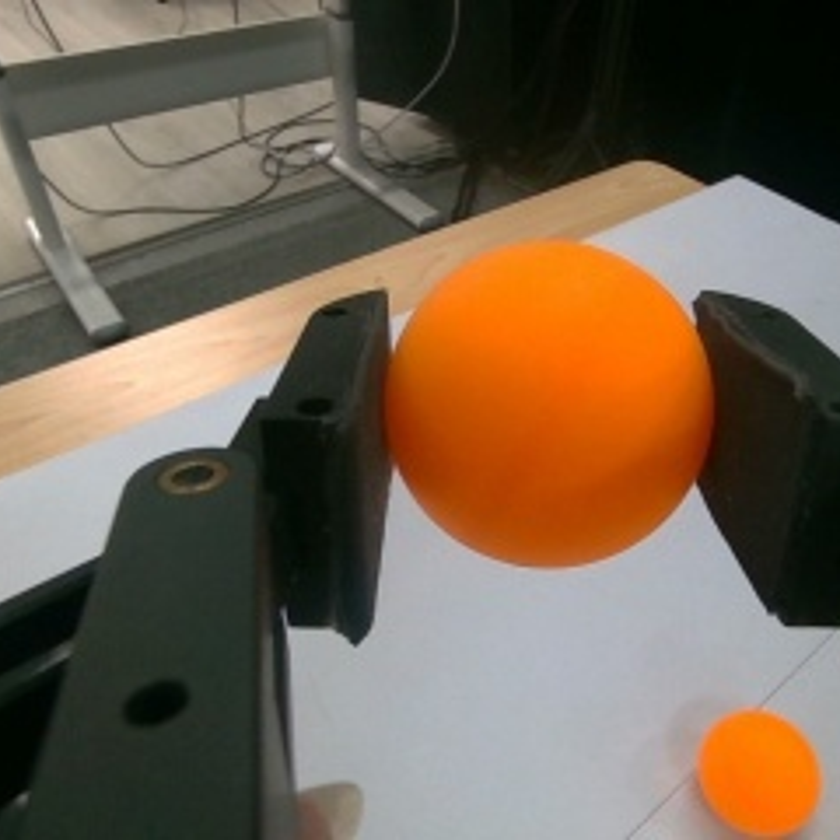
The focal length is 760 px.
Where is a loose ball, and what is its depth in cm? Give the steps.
Position in the image: (761, 775)
Opposite edges: (698, 773), (820, 773)
Apparent size = 820 - 698 = 122 px
Real size ~ 4.0 cm
Depth = focal length * real size / apparent size = 760 * 4.0 / 122 = 24.9 cm
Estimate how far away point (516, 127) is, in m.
1.943
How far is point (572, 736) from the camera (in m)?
0.290
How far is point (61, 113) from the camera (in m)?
1.588
